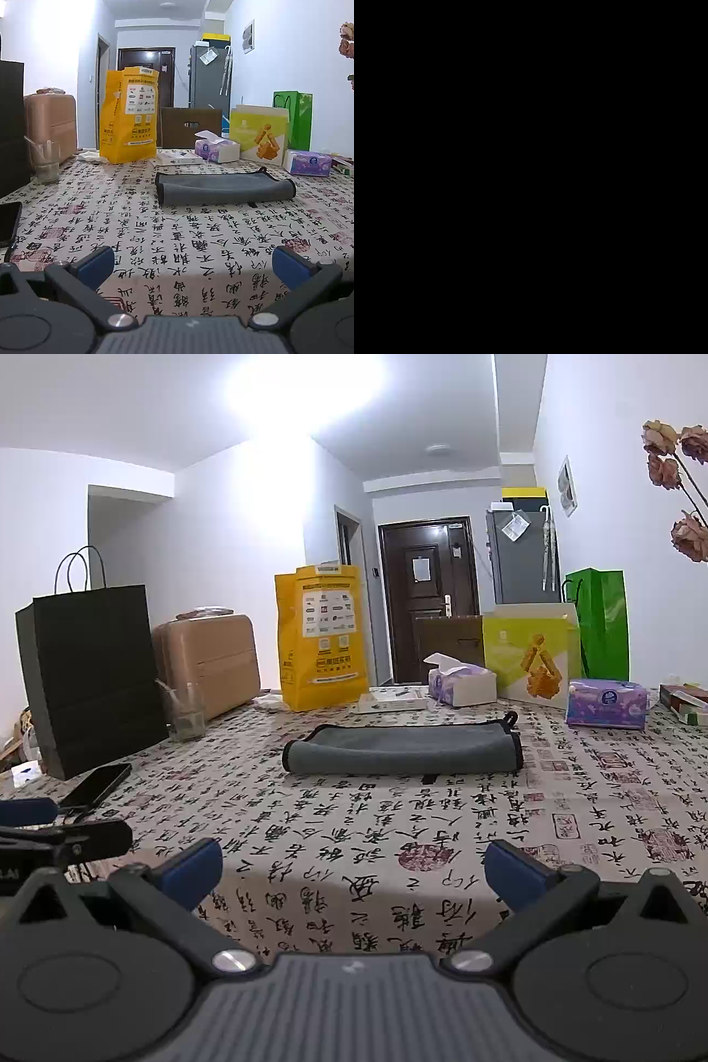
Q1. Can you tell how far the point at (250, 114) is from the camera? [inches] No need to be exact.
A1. 33 inches

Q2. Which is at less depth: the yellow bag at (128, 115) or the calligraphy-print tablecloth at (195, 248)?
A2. the calligraphy-print tablecloth

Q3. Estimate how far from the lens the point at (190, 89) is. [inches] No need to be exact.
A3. 135 inches

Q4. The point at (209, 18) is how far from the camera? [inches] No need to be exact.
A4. 140 inches

